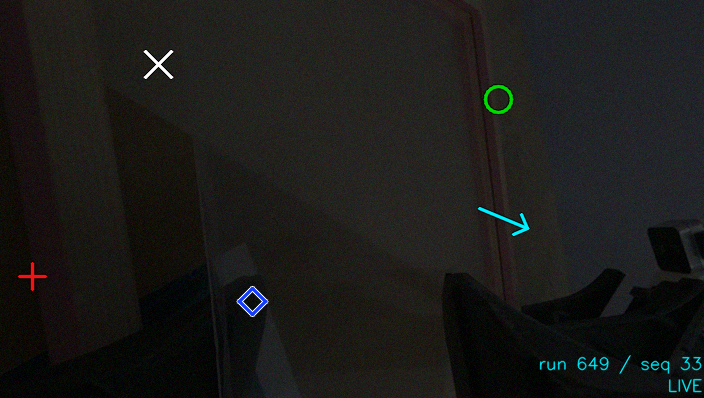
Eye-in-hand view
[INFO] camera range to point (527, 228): 47.8 centimetres
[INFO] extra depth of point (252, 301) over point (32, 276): 2.2 centimetres
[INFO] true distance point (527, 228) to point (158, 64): 42.0 centimetres
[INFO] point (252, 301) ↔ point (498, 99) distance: 36.9 centimetres
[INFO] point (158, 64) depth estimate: 15.4 centimetres
